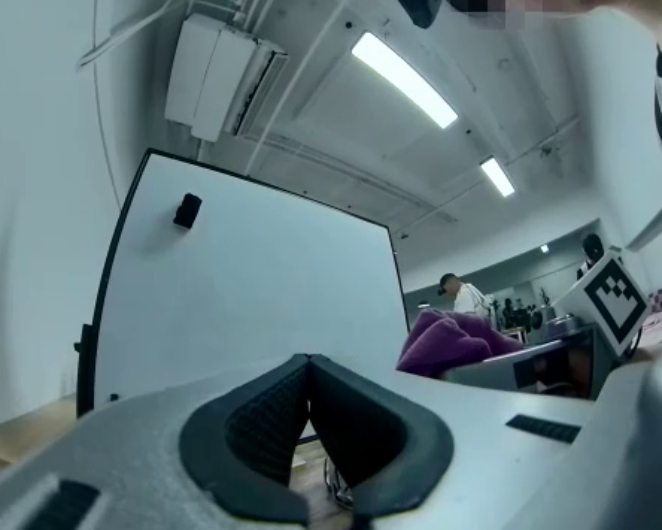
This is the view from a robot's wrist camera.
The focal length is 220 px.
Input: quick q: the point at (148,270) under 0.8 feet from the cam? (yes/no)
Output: No
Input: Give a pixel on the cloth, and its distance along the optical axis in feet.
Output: (455,342), 0.5 feet
